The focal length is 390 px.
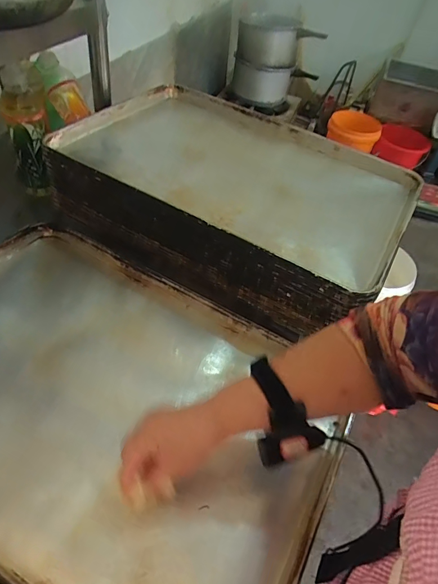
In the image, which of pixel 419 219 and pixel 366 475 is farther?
pixel 419 219

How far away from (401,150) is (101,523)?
275.4 centimetres

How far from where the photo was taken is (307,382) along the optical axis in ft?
1.232

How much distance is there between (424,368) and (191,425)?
0.215 m

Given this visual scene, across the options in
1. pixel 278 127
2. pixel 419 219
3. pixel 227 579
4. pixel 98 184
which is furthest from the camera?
pixel 419 219

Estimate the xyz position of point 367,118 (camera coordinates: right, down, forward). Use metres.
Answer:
(0.914, -1.066, 2.389)

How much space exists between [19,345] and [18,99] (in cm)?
41.2

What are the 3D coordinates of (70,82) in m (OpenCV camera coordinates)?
(-0.296, -0.419, 0.775)

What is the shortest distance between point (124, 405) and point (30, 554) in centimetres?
17.1

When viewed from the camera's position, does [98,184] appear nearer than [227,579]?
No

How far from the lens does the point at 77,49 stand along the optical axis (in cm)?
105.0

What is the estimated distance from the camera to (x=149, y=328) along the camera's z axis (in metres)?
0.571

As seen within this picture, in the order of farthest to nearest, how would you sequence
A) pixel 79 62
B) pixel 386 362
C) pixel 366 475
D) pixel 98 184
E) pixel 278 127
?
1. pixel 366 475
2. pixel 79 62
3. pixel 278 127
4. pixel 98 184
5. pixel 386 362

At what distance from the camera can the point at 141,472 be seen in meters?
0.389

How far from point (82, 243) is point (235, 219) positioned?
0.268 metres

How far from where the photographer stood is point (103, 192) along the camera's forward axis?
2.074 feet

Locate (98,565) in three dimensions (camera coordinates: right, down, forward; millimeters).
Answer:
(-119, 270, 383)

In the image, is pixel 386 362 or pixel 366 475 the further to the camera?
pixel 366 475

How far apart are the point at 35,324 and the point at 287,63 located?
1889 mm

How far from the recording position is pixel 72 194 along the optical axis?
677mm

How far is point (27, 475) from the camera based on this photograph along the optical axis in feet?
1.394

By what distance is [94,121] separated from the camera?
2.416 ft

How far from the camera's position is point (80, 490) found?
42.0 cm
